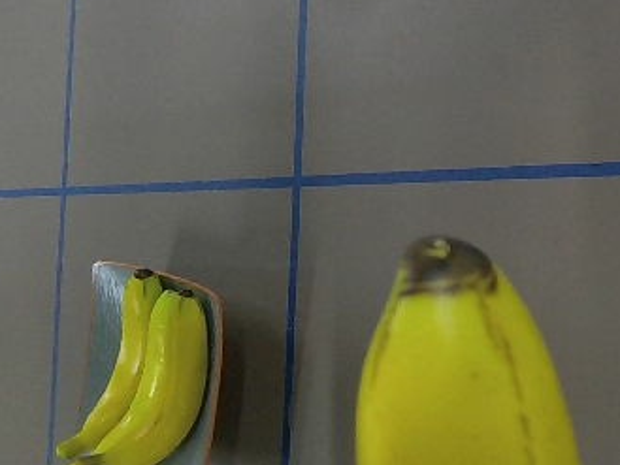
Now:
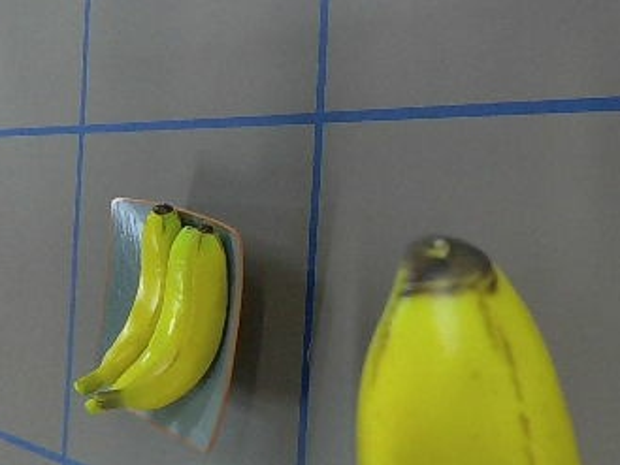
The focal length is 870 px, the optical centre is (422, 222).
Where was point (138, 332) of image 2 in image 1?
[119, 395]
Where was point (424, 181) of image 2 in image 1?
[400, 244]
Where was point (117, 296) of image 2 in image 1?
[99, 359]
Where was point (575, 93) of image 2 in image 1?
[543, 159]
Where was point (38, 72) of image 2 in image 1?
[21, 135]
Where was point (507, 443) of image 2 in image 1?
moved
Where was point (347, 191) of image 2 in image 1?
[325, 253]
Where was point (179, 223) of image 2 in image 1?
[160, 286]
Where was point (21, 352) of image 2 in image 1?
[3, 414]
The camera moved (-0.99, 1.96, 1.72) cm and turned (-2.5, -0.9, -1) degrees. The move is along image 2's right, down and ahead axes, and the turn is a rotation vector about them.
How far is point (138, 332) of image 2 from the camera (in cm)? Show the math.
Match in image 1: (119, 395)
Lens distortion: small
With the camera's turn undone = (119, 395) rotated by (2.5, 0.9, 1) degrees = (134, 350)
Parallax in y = 350 - 332 = 18 px
Pixels from centre = 350 - 222 = 128 px
Depth = (focal length × move down - pixels from centre × move ahead) / parallax = (870 × 1.96 - 128 × 1.72) / 18 = (1705.2 - 220.16) / 18 = 1485.04 / 18 = 82.5 cm
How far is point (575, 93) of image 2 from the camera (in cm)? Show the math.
Match in image 1: (543, 159)
Lens distortion: small
With the camera's turn undone = (543, 159) rotated by (2.5, 0.9, 1) degrees = (559, 123)
Parallax in y = 123 - 93 = 30 px
Pixels from centre = 123 - 222 = -99 px
Depth = (focal length × move down - pixels from centre × move ahead) / parallax = (870 × 1.96 - (-99) × 1.72) / 30 = (1705.2 - (-170.28)) / 30 = 1875.48 / 30 = 62.5 cm
